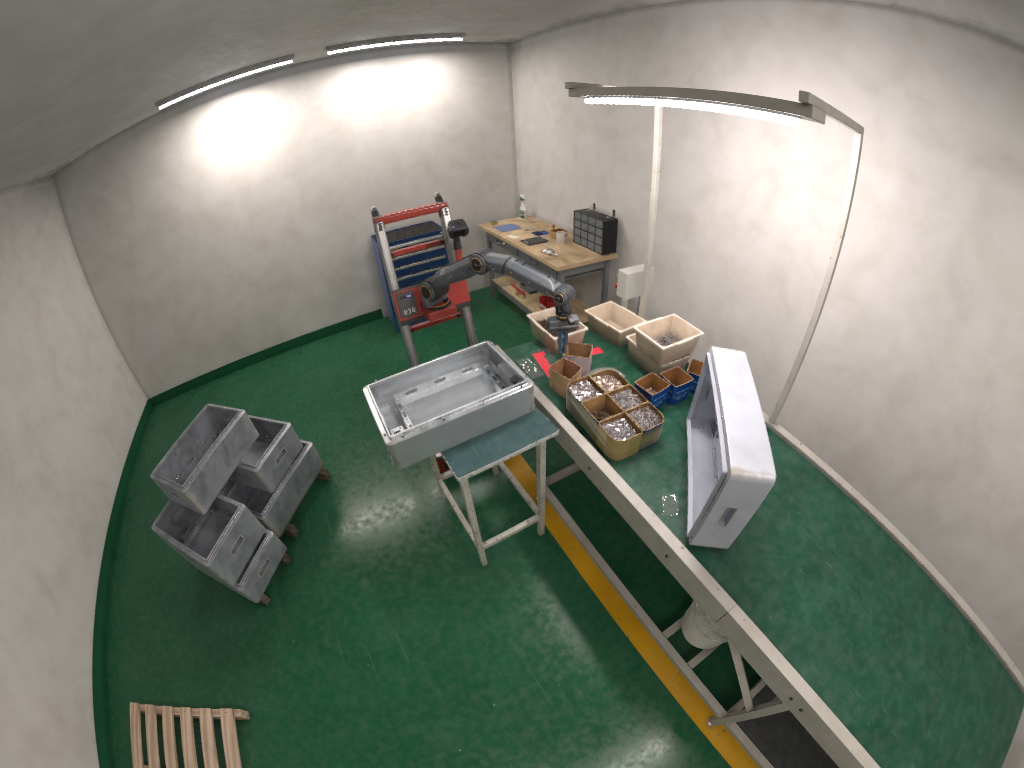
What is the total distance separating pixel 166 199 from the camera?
234.2 centimetres

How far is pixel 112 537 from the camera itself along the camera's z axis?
1.829 metres

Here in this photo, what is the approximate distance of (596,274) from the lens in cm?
346.5

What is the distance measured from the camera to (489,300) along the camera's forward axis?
4391 mm

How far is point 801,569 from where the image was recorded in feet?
3.334

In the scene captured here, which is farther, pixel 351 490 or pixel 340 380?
pixel 340 380

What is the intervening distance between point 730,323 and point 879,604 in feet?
6.307

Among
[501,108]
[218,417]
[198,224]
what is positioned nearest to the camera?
[218,417]

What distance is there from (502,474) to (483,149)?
130.84 inches

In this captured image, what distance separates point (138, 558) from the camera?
1.791 meters

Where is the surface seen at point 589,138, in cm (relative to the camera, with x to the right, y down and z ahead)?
(64.7, -205.1, 278.8)

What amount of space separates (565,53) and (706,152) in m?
1.693

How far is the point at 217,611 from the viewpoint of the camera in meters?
1.628

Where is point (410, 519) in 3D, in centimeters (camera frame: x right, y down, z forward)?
(-61.7, 82.3, 223.1)

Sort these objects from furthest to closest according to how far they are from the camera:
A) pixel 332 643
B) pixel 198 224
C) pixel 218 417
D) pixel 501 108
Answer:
pixel 501 108
pixel 198 224
pixel 218 417
pixel 332 643

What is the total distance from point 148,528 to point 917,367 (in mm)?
5115

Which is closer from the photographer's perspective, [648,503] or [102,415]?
[648,503]

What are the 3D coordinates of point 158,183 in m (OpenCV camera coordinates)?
(-3.258, -1.848, 2.213)

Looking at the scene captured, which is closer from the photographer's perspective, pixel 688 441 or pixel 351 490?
pixel 688 441

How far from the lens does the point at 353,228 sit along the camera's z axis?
3527mm

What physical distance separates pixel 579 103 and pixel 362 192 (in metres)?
2.208

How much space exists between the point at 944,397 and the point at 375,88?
4.759m

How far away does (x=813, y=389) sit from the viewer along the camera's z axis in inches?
72.56
